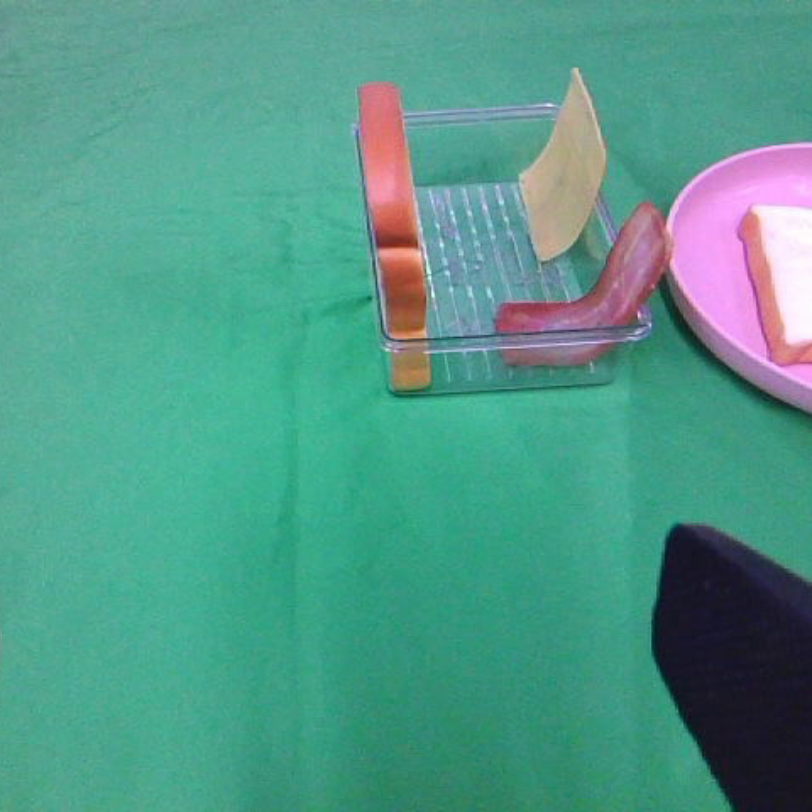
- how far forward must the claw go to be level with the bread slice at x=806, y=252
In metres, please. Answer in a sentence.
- Along where the gripper points, the separation between its tips and the bread slice at x=806, y=252 is 0.347 meters.
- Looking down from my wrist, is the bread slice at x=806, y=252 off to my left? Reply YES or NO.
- NO
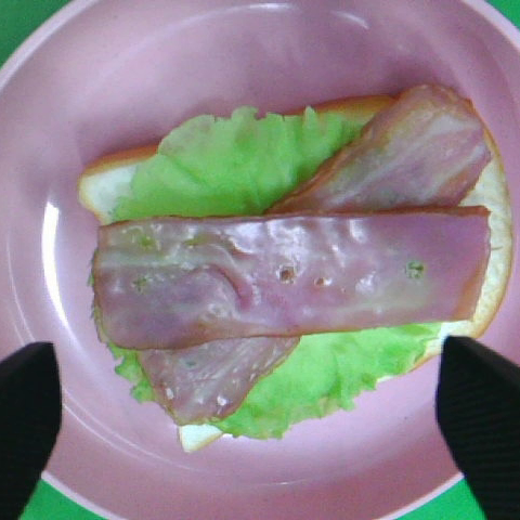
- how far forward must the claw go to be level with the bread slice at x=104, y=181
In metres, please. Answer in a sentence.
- Along where the gripper points, the separation between its tips and the bread slice at x=104, y=181 is 0.059 meters.
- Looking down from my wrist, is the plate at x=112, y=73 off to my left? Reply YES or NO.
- YES
